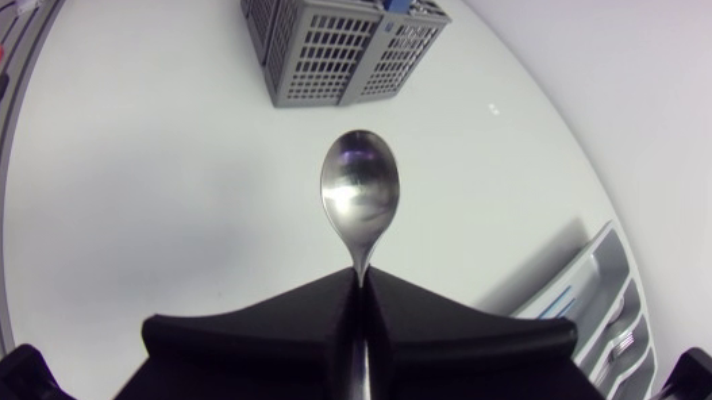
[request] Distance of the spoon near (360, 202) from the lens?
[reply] 10.6 cm
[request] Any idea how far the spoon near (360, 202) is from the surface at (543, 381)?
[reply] 8.2 cm
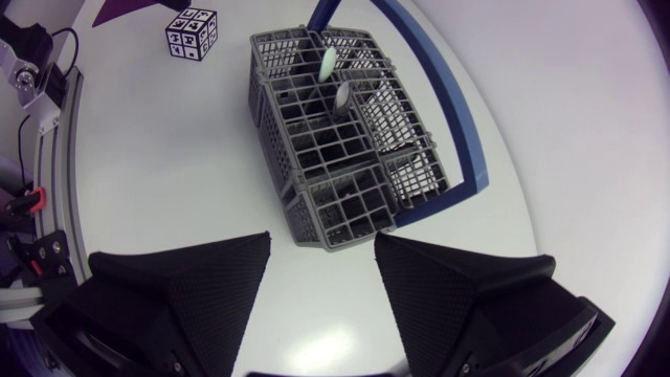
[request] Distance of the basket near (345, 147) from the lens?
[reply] 20.2 cm
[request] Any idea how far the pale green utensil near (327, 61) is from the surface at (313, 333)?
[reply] 30.0 cm
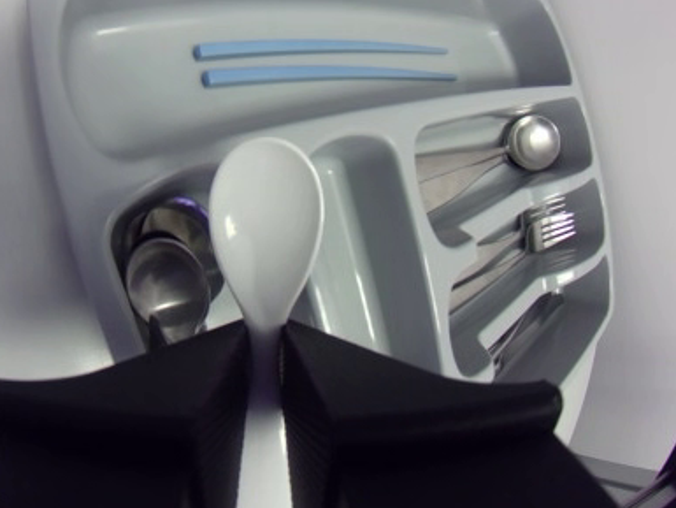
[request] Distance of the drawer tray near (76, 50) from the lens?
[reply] 11.4 cm
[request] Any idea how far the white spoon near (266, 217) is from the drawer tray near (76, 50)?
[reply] 10.7 cm
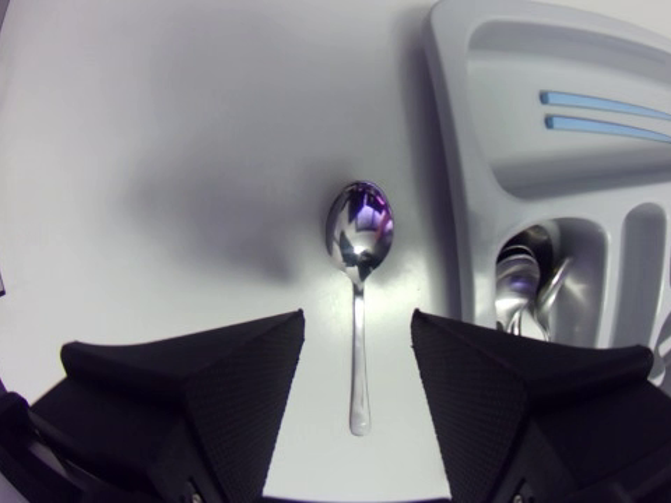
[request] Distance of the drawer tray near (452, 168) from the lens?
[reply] 10.6 cm
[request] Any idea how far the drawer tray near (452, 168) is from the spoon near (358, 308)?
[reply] 7.4 cm
